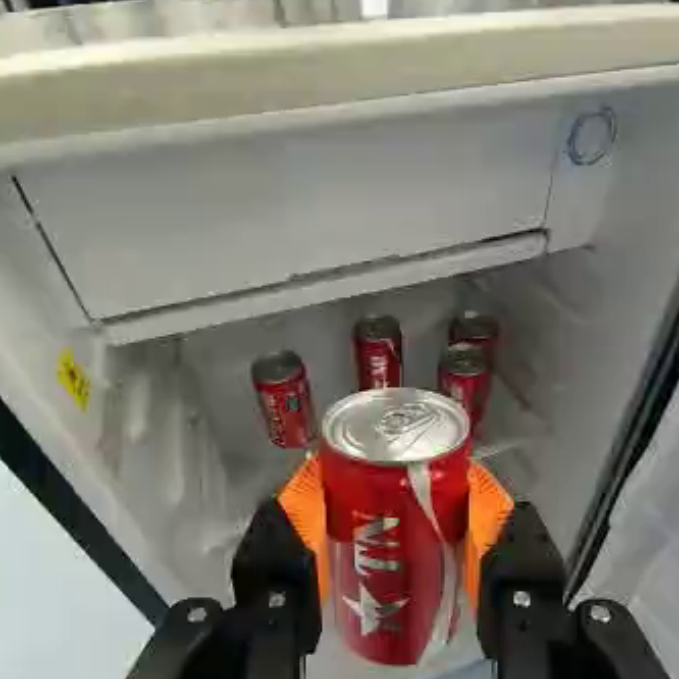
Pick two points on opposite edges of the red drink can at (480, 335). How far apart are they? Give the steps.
Actual size ≈ 5.8 cm
Endpoints: (455, 319), (496, 345)
Apparent size = √((496 - 455)² + (345 - 319)²) = 49 px
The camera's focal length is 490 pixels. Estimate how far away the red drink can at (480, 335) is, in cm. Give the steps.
Depth = focal length · actual size / apparent size = 490 · 5.8 / 49 = 58.0 cm
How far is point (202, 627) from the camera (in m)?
0.118
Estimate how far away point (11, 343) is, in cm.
22.7
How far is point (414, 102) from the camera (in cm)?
21.1
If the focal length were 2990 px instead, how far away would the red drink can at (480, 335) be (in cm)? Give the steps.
Depth = focal length · actual size / apparent size = 2990 · 5.8 / 49 = 353.9 cm
